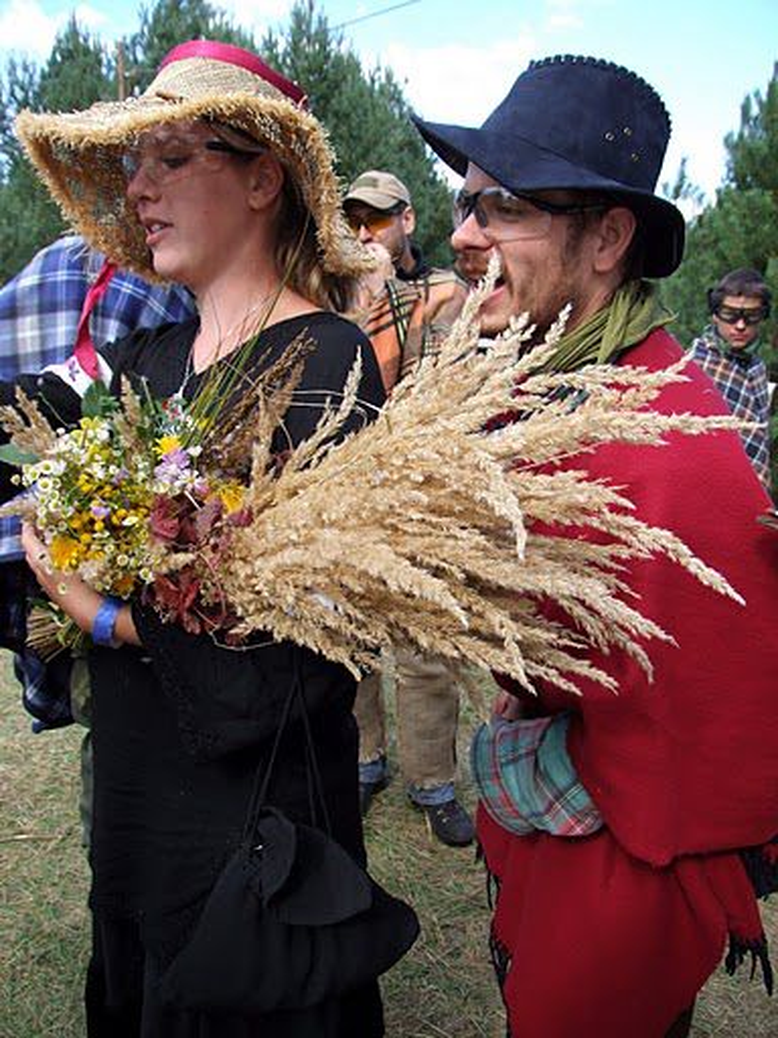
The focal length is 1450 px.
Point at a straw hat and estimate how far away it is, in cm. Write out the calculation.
Location: (171, 102)
Edges: (25, 146), (329, 151)
Apparent size = √((329 − 25)² + (151 − 146)²) = 304 px
True size ≈ 39.0 cm
Depth = focal length × true size ÷ apparent size = 1450 × 39.0 ÷ 304 = 186.0 cm
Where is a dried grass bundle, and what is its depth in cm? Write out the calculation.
Location: (460, 515)
Edges: (221, 576), (736, 426)
Apparent size = √((736 − 221)² + (576 − 426)²) = 536 px
True size ≈ 53.1 cm
Depth = focal length × true size ÷ apparent size = 1450 × 53.1 ÷ 536 = 143.6 cm
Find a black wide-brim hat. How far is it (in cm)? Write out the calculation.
Location: (576, 144)
Edges: (414, 118), (681, 215)
Apparent size = √((681 − 414)² + (215 − 118)²) = 284 px
True size ≈ 33.6 cm
Depth = focal length × true size ÷ apparent size = 1450 × 33.6 ÷ 284 = 171.5 cm
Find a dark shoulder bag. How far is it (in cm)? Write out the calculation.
Location: (286, 913)
Edges: (246, 1010), (298, 678)
Apparent size = √((298 − 246)² + (1010 − 678)²) = 336 px
True size ≈ 36.3 cm
Depth = focal length × true size ÷ apparent size = 1450 × 36.3 ÷ 336 = 156.7 cm
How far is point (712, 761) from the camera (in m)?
1.624
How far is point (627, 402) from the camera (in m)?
1.391
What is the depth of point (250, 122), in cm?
180.1
